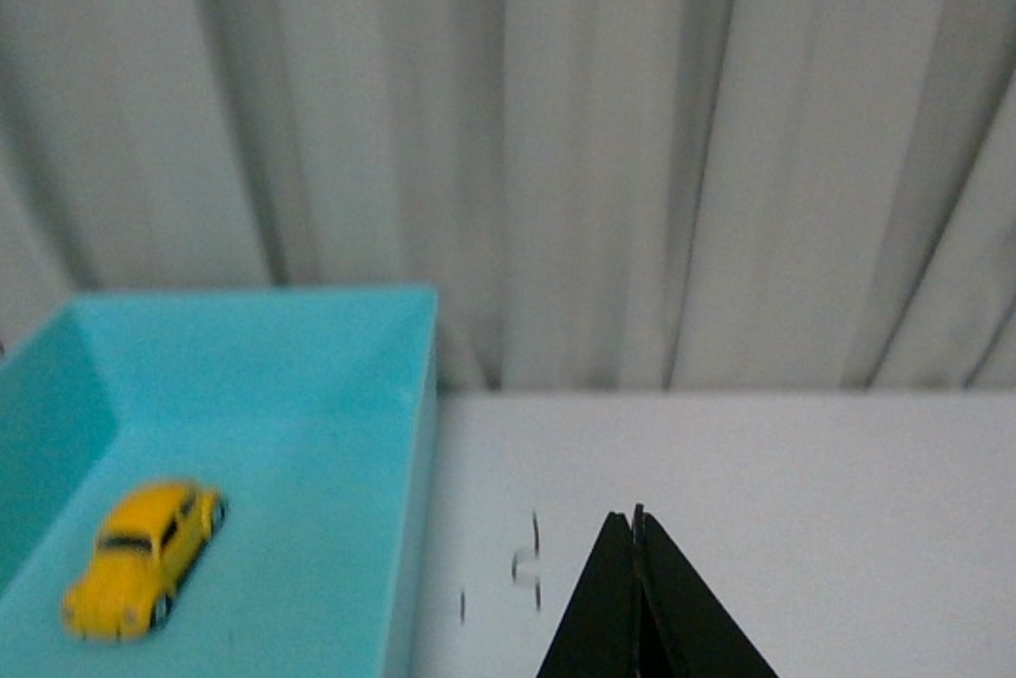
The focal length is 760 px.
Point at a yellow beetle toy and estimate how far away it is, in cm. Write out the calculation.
Pixel: (145, 558)
Opposite edges: (96, 639), (185, 481)
Apparent size = sqrt((185 - 96)**2 + (639 - 481)**2) = 181 px
Physical size ~ 9.1 cm
Distance from the camera = focal length * physical size / apparent size = 760 * 9.1 / 181 = 38.2 cm
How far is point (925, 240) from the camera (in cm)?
51.9
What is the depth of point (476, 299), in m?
0.537
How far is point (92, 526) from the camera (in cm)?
45.1
